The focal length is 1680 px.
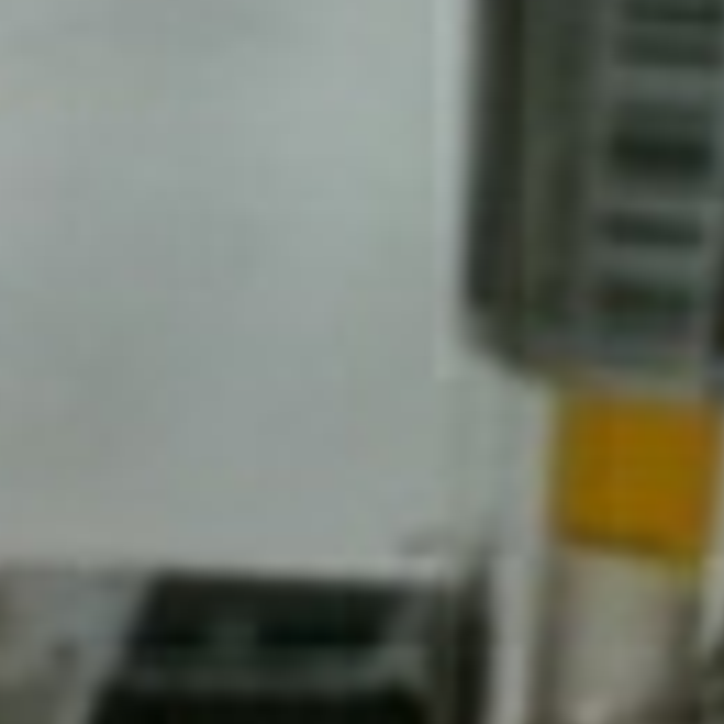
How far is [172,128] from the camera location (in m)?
0.167

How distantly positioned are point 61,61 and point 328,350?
0.037 meters

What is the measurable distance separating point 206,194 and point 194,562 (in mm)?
40

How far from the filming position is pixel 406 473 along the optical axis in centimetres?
17.6

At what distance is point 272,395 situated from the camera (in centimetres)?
17.5

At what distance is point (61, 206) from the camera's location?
171 millimetres

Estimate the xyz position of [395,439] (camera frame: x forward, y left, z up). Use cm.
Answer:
(17.5, -0.3, -0.8)

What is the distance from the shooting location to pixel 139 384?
0.176 meters

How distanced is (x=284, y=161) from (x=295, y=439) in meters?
0.029

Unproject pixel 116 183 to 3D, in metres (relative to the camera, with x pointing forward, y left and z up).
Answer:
(0.169, 0.023, 0.017)

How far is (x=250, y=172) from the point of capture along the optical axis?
0.168 metres

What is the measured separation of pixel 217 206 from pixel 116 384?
22 mm

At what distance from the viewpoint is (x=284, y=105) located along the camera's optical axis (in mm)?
165

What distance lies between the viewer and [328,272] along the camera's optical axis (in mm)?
170

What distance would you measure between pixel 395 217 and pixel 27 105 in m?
0.036

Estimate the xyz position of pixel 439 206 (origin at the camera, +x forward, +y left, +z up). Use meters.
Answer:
(0.167, -0.008, 0.015)

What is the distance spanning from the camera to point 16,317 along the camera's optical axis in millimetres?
175
